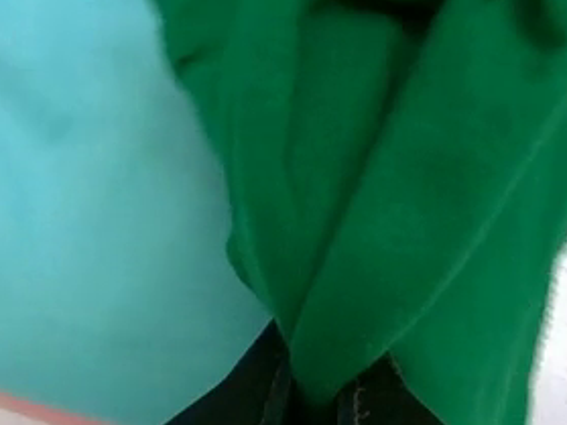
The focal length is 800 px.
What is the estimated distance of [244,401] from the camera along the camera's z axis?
10.1 cm

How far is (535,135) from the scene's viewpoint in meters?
0.127

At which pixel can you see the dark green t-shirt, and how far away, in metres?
(421, 100), 0.125 metres

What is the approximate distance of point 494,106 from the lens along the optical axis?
0.414 feet

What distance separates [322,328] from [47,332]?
20.7 cm

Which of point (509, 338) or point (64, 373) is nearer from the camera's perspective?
point (509, 338)

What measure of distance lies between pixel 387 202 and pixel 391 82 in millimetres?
22

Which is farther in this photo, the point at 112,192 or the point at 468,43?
the point at 112,192

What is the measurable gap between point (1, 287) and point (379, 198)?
21.6 cm

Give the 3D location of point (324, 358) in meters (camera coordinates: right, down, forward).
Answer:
(0.006, 0.021, 0.113)

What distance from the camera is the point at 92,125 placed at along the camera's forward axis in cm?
30.6

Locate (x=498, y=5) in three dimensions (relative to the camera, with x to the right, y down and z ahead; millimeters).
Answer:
(35, -33, 126)

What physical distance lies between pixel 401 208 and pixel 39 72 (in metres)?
0.224

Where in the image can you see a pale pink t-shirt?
[27, 407]

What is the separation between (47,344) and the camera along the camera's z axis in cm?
29.8

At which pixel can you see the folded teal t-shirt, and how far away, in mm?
(7,181), 308 mm

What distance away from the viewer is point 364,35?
5.18 inches

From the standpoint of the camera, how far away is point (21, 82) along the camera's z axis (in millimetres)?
313

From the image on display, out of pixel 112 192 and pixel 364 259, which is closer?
pixel 364 259

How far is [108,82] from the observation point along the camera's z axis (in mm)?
308
